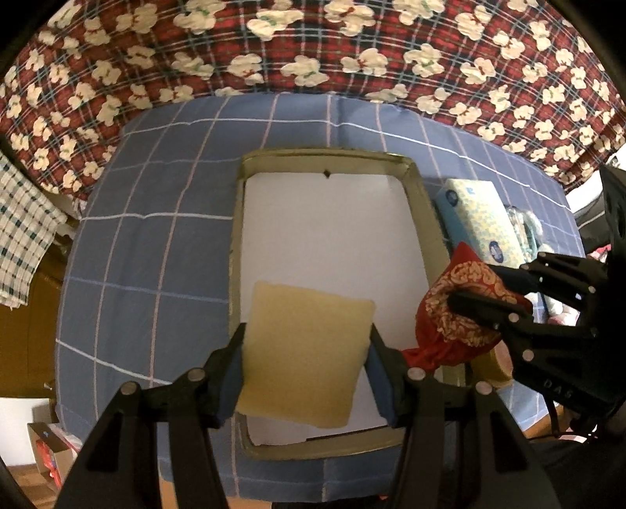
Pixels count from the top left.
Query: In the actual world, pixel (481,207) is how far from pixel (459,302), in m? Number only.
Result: 0.180
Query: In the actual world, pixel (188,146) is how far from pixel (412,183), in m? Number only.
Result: 0.313
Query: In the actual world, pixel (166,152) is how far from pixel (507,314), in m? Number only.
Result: 0.427
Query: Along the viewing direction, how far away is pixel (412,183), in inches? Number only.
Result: 9.9
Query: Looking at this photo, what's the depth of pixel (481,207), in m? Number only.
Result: 0.229
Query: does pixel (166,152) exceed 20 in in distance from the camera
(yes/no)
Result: no
